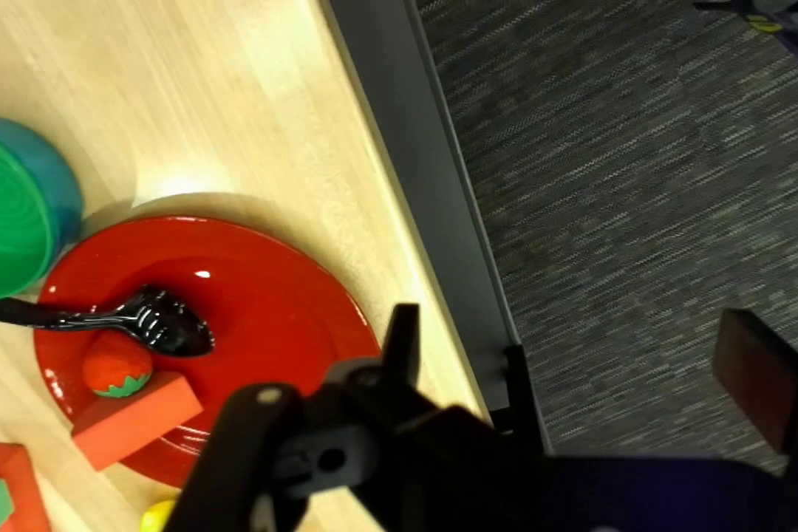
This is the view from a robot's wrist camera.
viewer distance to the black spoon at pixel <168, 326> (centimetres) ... 39
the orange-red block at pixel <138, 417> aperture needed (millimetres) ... 38
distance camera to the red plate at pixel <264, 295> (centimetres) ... 40
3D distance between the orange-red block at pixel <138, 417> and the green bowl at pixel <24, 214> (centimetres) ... 16
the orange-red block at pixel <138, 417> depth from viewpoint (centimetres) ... 40
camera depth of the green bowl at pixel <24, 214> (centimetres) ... 37
